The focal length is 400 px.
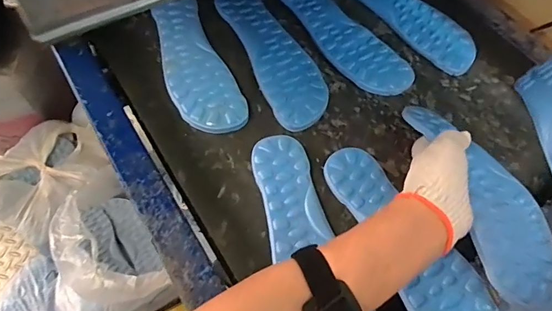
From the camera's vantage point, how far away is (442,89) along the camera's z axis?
539mm

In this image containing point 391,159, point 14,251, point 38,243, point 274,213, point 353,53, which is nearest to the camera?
point 274,213

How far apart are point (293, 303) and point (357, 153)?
23.9cm

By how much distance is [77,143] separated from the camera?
3.239 feet

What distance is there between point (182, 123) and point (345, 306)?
0.960 ft

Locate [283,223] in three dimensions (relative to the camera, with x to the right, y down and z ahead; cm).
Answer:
(0.8, 7.1, 42.6)

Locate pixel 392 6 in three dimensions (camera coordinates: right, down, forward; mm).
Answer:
(173, -221, 597)

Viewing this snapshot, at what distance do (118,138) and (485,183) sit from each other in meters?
0.40

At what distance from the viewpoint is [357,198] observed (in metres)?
0.45

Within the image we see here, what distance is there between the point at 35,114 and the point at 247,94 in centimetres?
82.8

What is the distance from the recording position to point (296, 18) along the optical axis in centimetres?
57.2

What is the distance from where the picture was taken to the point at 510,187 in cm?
41.7

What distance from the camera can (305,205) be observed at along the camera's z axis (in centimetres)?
43.8

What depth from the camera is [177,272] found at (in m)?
0.40

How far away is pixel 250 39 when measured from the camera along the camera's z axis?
1.787ft

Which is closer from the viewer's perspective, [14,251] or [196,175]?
[196,175]

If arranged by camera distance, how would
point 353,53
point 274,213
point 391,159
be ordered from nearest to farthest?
point 274,213
point 391,159
point 353,53

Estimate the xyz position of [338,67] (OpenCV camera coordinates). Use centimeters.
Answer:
(8.2, -11.7, 53.6)

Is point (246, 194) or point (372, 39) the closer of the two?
point (246, 194)

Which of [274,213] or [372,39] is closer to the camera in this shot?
[274,213]

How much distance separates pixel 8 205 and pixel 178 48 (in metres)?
0.64

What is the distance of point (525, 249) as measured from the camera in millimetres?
396

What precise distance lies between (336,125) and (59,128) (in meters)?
0.78
